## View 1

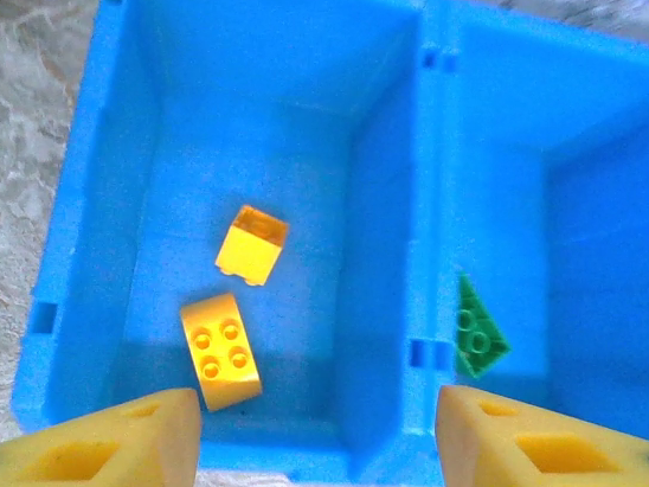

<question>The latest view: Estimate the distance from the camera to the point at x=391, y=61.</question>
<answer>24.8 cm</answer>
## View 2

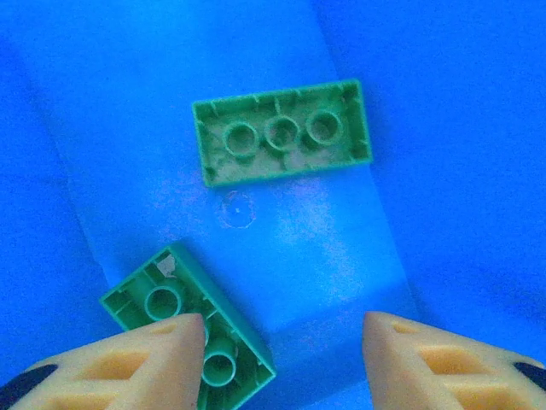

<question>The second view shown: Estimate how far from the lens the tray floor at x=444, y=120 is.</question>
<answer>9.9 cm</answer>
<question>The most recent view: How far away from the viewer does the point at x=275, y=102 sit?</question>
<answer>12.6 cm</answer>
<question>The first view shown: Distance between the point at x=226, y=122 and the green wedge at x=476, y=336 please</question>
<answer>20.9 cm</answer>
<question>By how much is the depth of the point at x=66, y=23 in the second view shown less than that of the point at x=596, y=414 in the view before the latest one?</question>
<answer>13.1 cm</answer>
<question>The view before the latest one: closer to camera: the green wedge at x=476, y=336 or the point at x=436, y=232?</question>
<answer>The point at x=436, y=232</answer>
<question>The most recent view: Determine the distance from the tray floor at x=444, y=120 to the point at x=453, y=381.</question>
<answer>7.2 cm</answer>
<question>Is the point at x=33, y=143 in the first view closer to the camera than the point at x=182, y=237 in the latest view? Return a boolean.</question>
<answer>False</answer>
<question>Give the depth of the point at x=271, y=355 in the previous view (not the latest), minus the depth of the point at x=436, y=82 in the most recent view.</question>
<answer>18.5 cm</answer>
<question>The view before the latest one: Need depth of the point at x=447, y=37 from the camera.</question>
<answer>22.2 cm</answer>
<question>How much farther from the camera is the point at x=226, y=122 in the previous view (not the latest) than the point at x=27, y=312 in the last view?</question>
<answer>20.6 cm</answer>
